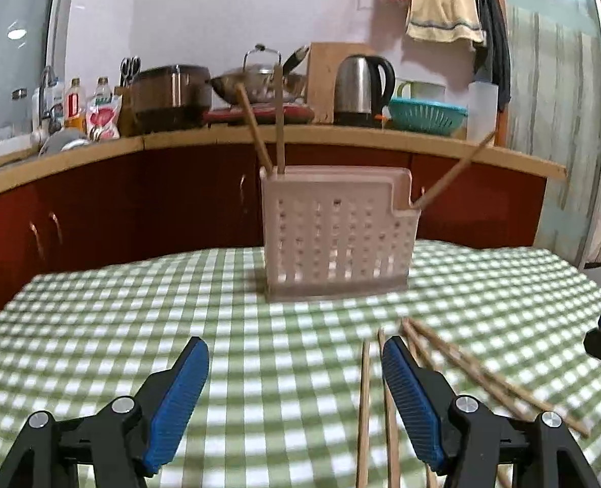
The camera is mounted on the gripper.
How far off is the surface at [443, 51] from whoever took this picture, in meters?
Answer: From where the picture was taken, the surface at [443, 51] is about 0.979 m away.
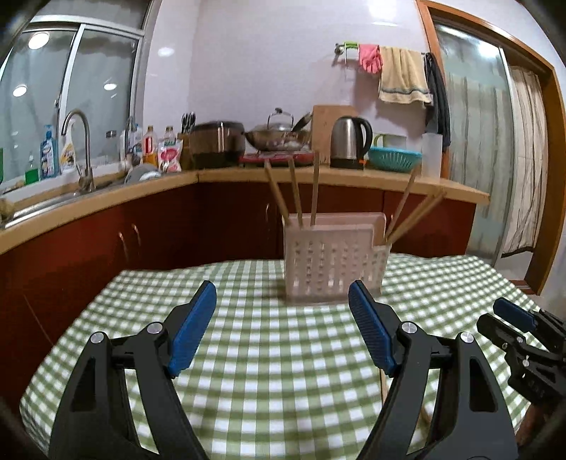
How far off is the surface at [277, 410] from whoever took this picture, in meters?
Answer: From where the picture was taken, the surface at [277, 410] is about 0.177 m away.
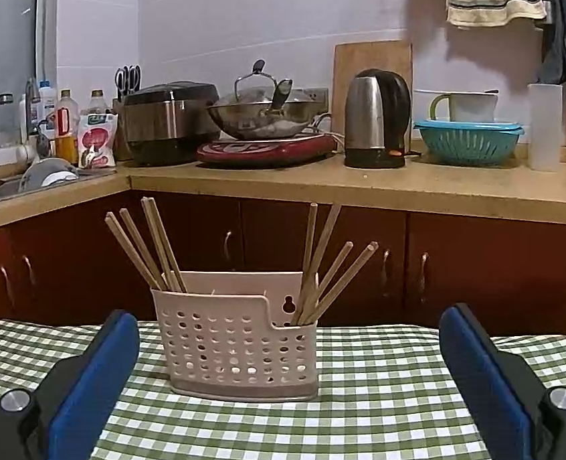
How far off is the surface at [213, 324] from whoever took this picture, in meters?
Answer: From where the picture was taken, the surface at [213, 324] is about 0.439 m away.
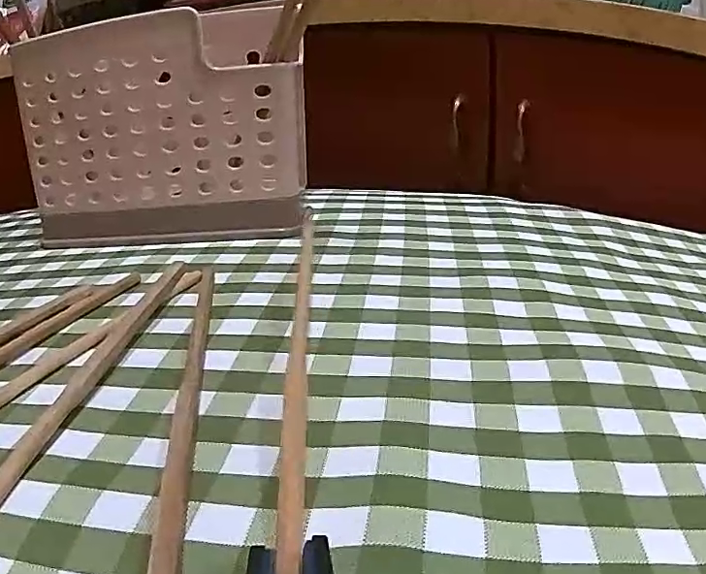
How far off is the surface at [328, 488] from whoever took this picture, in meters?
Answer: From where the picture was taken, the surface at [328, 488] is about 0.150 m away.
